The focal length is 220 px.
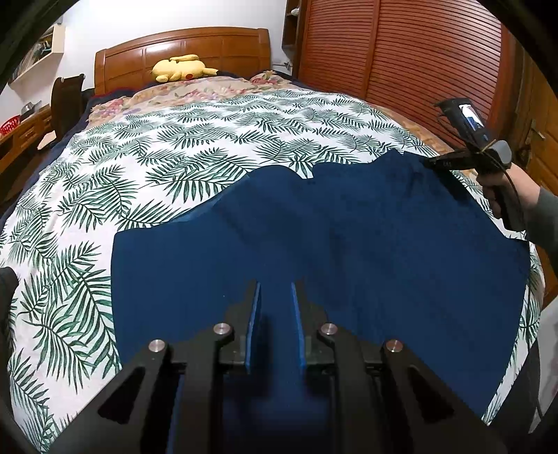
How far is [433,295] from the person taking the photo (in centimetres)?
15.8

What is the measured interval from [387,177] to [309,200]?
0.472ft

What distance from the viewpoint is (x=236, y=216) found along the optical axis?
0.216 metres

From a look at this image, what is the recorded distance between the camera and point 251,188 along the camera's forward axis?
242mm

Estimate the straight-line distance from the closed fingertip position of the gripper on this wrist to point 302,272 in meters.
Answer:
0.046

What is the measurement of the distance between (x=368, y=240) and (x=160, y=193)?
0.277 meters

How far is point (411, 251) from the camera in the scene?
198mm

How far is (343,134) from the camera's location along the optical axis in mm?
496

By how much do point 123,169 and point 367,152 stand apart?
50.8cm

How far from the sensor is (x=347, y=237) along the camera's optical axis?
0.676 feet

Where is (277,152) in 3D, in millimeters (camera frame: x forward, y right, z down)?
(392, -2, -153)

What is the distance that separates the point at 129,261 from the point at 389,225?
0.277 m

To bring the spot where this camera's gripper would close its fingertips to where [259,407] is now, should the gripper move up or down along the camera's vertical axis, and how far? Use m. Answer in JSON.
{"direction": "down", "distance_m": 0.072}

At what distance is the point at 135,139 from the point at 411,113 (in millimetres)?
1046

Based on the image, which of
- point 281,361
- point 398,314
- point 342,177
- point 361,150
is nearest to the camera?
point 281,361

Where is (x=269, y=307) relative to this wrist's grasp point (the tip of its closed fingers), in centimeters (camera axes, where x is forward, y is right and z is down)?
(2.0, -0.6, 2.0)

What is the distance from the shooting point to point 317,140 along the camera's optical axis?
1.488ft

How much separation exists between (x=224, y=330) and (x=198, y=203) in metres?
0.218

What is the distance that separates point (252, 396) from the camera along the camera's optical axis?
0.105 metres

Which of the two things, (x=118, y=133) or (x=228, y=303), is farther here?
(x=118, y=133)

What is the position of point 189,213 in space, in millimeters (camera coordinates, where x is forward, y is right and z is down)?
(229, -101, -21)

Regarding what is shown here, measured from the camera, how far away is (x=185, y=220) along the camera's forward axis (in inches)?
8.62

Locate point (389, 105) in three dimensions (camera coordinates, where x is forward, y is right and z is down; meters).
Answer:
(0.805, 0.537, -0.613)

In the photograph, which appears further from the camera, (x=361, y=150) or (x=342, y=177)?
(x=361, y=150)

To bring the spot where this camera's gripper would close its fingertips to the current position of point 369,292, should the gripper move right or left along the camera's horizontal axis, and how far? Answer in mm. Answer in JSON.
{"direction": "right", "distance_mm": 76}

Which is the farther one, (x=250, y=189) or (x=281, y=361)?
(x=250, y=189)

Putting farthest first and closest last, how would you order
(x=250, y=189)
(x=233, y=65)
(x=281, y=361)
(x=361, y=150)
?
(x=233, y=65)
(x=361, y=150)
(x=250, y=189)
(x=281, y=361)
